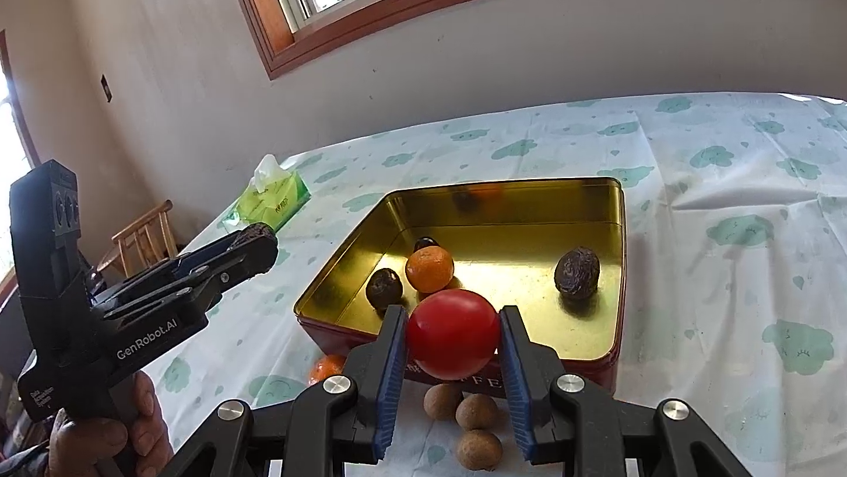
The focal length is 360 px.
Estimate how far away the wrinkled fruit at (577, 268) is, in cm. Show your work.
True size ≈ 3.9 cm
Opposite edges: (577, 247), (577, 301)
Size in the image = 301 − 247 = 54 px
Depth = focal length × true size / size in the image = 360 × 3.9 / 54 = 26.0 cm
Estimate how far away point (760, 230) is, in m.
0.221
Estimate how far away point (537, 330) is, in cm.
24.1
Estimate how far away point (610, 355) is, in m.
0.156
